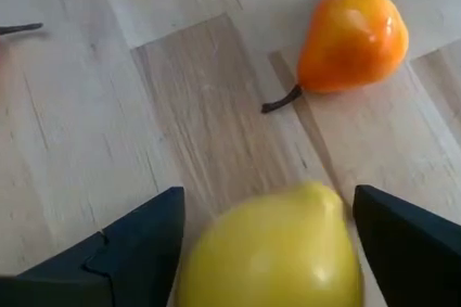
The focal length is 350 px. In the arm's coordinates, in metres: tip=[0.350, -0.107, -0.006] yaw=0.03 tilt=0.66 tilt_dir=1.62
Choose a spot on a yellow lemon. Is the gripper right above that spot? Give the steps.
Yellow lemon: at (270, 266)
Going straight down, the gripper lands at: (277, 198)
Offset right in the picture ≈ -0.004 m
Offset up in the picture ≈ -0.019 m
Picture right, in the arm's axes = (cos(yaw), sin(yaw)) = (cos(0.03), sin(0.03)) = (1.000, 0.030)
Picture up, in the arm's axes = (-sin(yaw), cos(yaw)) = (-0.030, 1.000)
Move = offset right × picture right + offset up × picture up = -0.004 × (1.000, 0.030) + (-0.019) × (-0.030, 1.000) = (-0.003, -0.019) m
Goal = tip + move = (0.350, -0.107) + (-0.003, -0.019) = (0.347, -0.126) m
Distance to move = √((-0.003)² + (-0.019)²) = 0.019 m
Lined up (within 0.02 m)? 0.019 < 0.02, so yes
